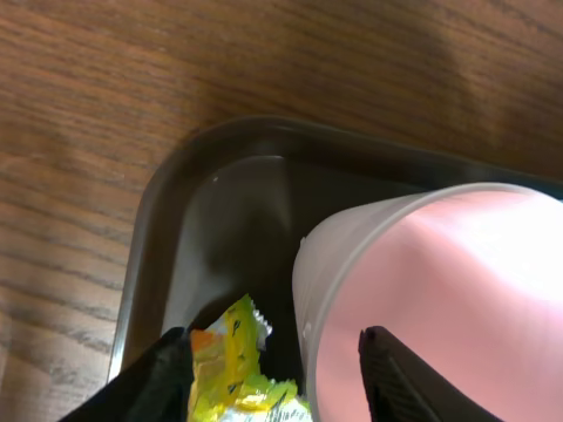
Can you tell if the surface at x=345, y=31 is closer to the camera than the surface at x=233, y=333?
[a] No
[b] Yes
a
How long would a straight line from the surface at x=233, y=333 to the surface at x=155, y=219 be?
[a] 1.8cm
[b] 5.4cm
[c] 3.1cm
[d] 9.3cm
b
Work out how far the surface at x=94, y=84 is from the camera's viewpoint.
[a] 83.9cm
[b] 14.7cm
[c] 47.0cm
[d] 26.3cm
b
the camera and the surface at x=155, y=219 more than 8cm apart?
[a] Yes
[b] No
a
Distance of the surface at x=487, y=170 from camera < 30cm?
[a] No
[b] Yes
b
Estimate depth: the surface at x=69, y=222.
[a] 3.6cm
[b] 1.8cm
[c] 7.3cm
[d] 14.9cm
d
